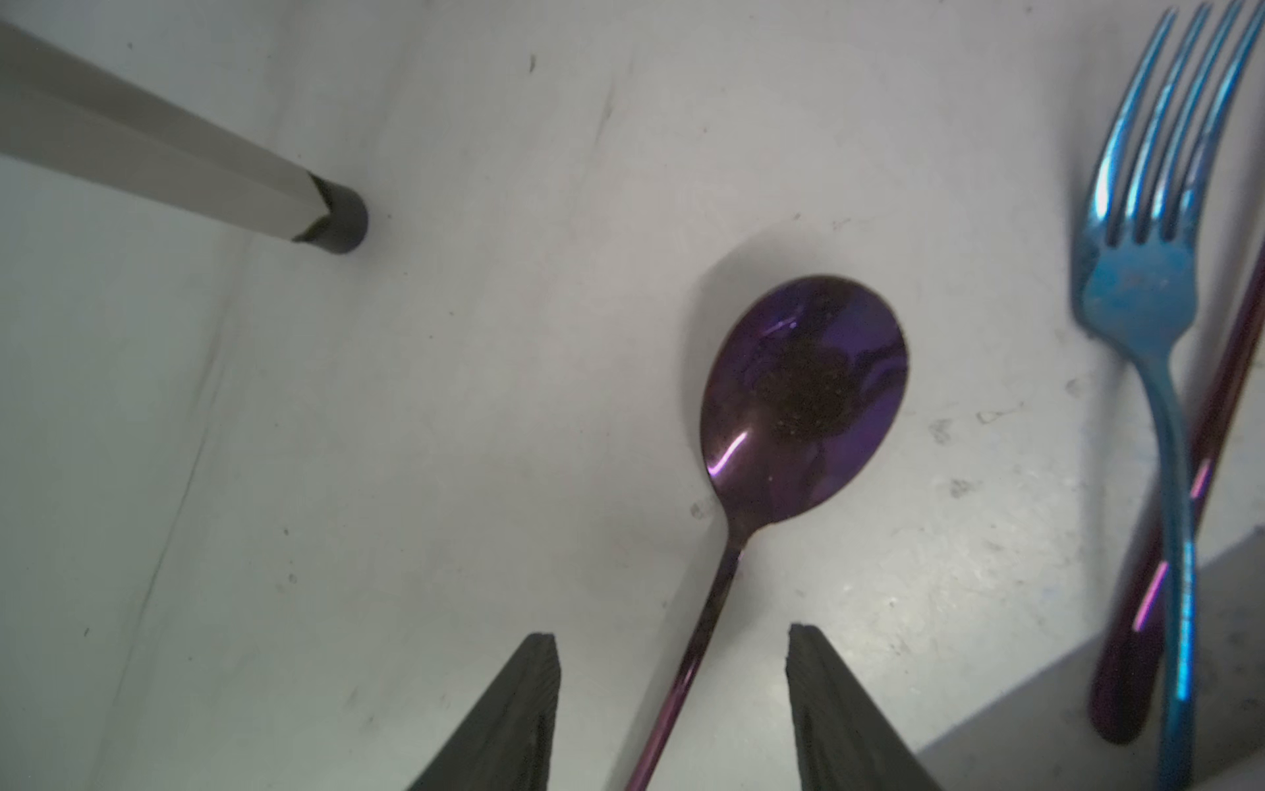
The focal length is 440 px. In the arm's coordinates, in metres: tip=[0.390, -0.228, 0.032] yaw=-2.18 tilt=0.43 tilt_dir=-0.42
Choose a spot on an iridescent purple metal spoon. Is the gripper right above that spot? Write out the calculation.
Iridescent purple metal spoon: at (810, 369)
Going straight down, the gripper lands at: (646, 604)
Offset right in the picture ≈ 0.034 m
Offset up in the picture ≈ 0.054 m
Picture right, in the arm's axes = (cos(yaw), sin(yaw)) = (cos(-2.18), sin(-2.18)) = (-0.572, -0.820)
Picture up, in the arm's axes = (-sin(yaw), cos(yaw)) = (0.820, -0.572)
Move = offset right × picture right + offset up × picture up = 0.034 × (-0.572, -0.820) + 0.054 × (0.820, -0.572) = (0.025, -0.059) m
New position = tip + move = (0.390, -0.228) + (0.025, -0.059) = (0.415, -0.287) m
Distance to move = √(0.025² + (-0.059)²) = 0.064 m
Lined up (within 0.02 m)? 0.064 ≥ 0.02, so no
